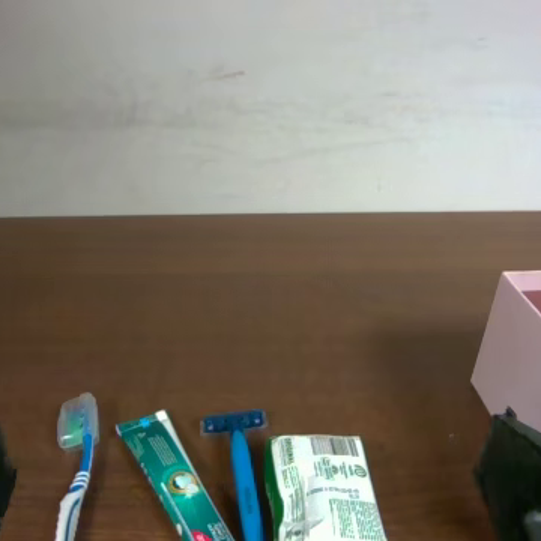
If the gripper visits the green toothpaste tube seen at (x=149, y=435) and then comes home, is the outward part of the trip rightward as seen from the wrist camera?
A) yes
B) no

B) no

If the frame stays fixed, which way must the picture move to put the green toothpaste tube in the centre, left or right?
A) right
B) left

A) right

